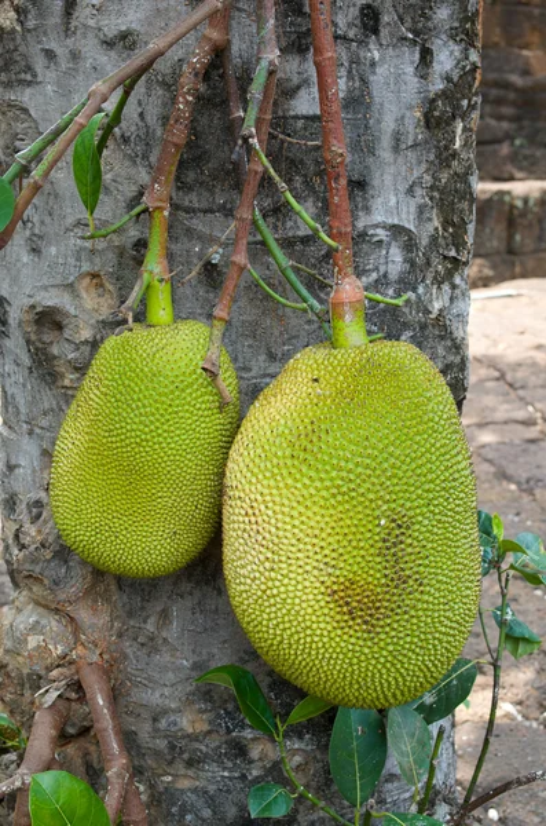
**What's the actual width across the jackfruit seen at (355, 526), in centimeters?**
approximately 24.0 cm

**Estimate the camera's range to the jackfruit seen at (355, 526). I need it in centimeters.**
approximately 142.5 cm

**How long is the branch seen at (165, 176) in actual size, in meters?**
approximately 0.319 m

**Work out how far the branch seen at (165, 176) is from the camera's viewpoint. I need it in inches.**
approximately 60.1 in

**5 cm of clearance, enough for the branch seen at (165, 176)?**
yes

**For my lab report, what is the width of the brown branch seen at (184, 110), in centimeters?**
approximately 2.0 cm

